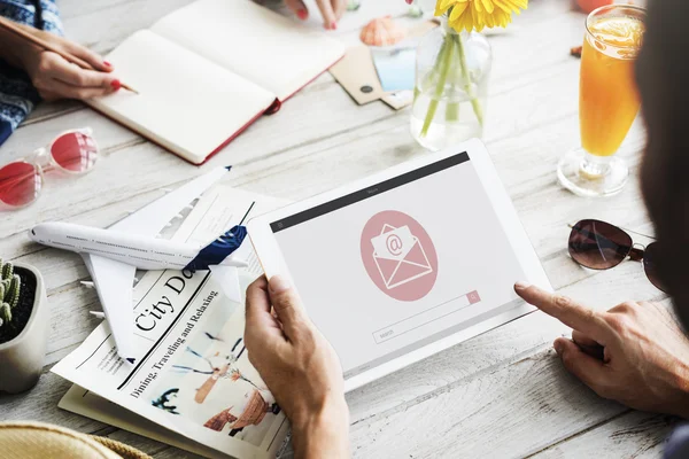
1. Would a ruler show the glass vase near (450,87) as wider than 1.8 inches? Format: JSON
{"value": true}
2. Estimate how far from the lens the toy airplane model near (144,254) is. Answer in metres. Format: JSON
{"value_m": 1.099}
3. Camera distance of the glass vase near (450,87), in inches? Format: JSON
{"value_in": 46.4}
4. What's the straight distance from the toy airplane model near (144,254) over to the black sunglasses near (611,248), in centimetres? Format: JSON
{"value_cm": 49.6}
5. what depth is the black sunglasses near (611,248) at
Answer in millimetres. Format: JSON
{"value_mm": 1124}
